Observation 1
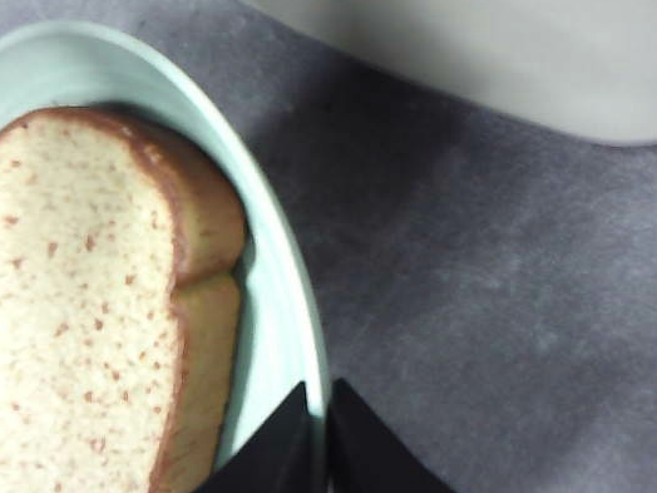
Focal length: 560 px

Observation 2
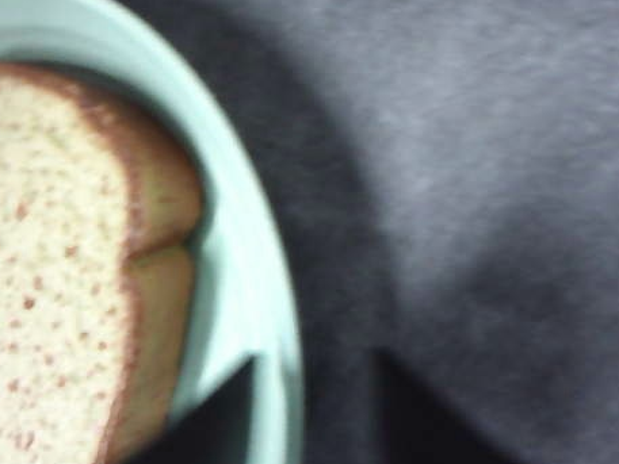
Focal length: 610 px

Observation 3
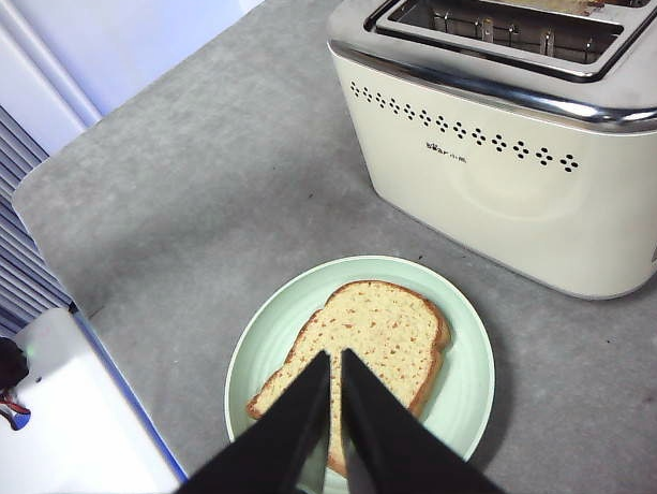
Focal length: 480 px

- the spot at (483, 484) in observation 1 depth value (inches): 8.0
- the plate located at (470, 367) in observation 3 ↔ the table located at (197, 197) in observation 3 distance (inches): 14.4
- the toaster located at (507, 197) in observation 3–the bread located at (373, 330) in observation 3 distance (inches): 5.5
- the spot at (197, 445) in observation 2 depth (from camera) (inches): 3.3
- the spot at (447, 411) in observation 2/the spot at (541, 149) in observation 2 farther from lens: spot at (541, 149) in observation 2
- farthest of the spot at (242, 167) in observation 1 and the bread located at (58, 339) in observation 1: bread located at (58, 339) in observation 1
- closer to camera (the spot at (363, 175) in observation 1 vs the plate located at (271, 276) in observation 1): plate located at (271, 276) in observation 1
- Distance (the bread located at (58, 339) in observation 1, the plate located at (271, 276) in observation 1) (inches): 2.5
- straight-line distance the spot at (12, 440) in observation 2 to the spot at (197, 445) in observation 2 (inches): 3.3
